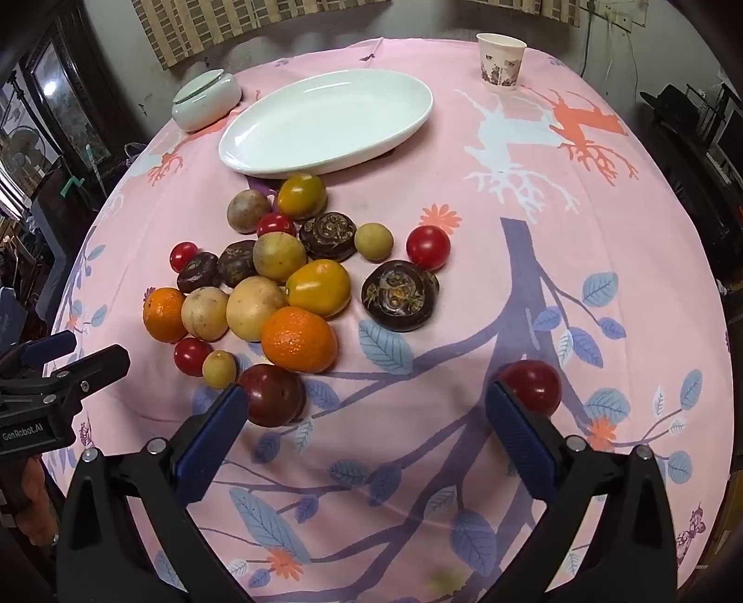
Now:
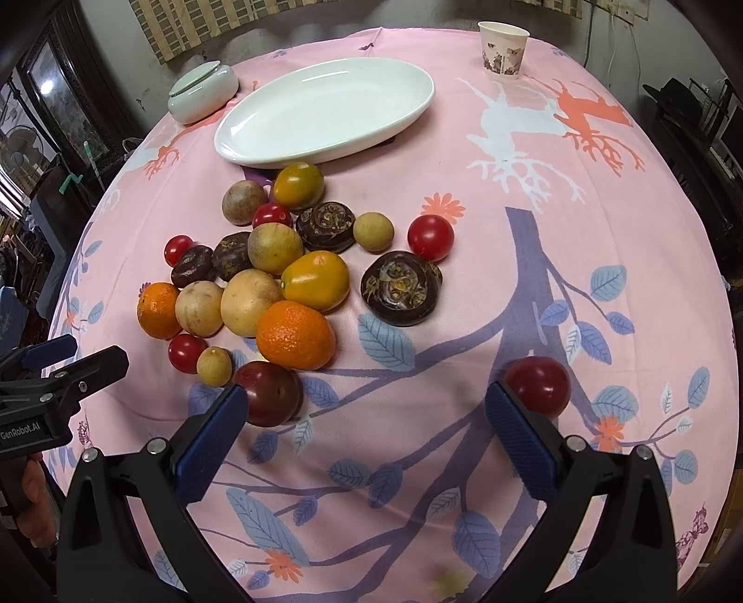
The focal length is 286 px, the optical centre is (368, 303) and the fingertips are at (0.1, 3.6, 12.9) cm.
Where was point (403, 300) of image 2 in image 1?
[402, 306]
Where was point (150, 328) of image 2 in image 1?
[156, 332]
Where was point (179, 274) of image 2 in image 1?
[184, 280]
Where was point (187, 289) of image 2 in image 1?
[193, 294]
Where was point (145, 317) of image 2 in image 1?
[151, 320]
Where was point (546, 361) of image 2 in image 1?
[538, 364]
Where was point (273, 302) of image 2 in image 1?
[277, 308]
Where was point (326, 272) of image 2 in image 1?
[328, 280]
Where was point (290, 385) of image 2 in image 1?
[293, 387]
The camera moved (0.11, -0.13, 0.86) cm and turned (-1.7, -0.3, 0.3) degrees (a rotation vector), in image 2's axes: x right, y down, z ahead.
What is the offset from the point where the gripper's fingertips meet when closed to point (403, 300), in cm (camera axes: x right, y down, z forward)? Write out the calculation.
Match in image 1: (402, 306)
Lens distortion: small
Corrected for the turn = (402, 306) rotated by (1.7, 0.3, -0.3) degrees = (404, 297)
Disparity in y = 297 - 300 = -3 px, too small to triangulate
Estimated depth ≈ 15.9 cm
Right of the camera = (x - centre x) · depth / focal length = (403 - 368) · 15.9 / 286 = 1.9 cm
Down from the camera = (y - centre y) · depth / focal length = (300 - 303) · 15.9 / 286 = -0.2 cm
Offset = (right, down, depth) - fingertips = (1.9, -0.2, 15.9) - (0.1, 3.6, 12.9) = (1.8, -3.8, 3.0) cm
Between the fingers? no
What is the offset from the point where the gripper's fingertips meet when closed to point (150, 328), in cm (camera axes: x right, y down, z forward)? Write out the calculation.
Match in image 1: (156, 332)
Lens distortion: too large to triangulate
Estimated depth ≈ 17.6 cm
Right of the camera ≈ -17.0 cm
Down from the camera ≈ 2.0 cm
Offset = (right, down, depth) - fingertips = (-17.0, 2.0, 17.6) - (0.1, 3.6, 12.9) = (-17.1, -1.6, 4.7) cm
Between the fingers? no
